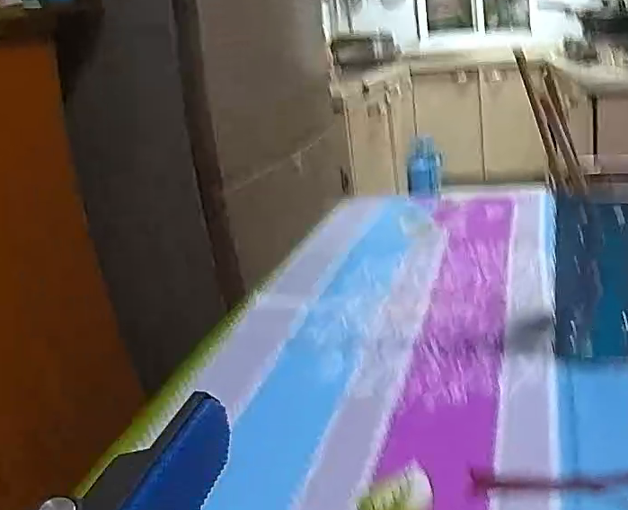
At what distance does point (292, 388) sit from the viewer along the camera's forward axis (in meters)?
0.437

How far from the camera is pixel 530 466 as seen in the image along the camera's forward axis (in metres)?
0.307

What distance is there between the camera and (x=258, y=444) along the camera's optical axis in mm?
382

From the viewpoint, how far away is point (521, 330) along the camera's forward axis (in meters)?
0.448

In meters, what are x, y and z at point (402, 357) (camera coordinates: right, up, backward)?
(0.072, -0.085, -0.448)

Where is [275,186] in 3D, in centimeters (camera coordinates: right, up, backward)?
(-8.1, 13.8, -112.2)

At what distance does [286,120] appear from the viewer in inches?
45.43

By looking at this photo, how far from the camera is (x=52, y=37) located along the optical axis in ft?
2.789

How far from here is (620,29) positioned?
1.850 meters

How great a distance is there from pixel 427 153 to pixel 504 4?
126.7 cm

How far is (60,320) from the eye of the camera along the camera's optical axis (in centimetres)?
89.5

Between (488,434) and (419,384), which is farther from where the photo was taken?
(419,384)

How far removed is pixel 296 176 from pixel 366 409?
0.863 metres

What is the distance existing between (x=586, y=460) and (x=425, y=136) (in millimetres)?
3053

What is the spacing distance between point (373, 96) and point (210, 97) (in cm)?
137.6

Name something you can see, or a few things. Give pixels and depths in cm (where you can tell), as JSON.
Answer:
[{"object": "thin dark-red strand", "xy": [564, 482]}, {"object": "striped floral tablecloth", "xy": [411, 428], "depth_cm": 36.7}]

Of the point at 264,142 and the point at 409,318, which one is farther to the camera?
the point at 264,142
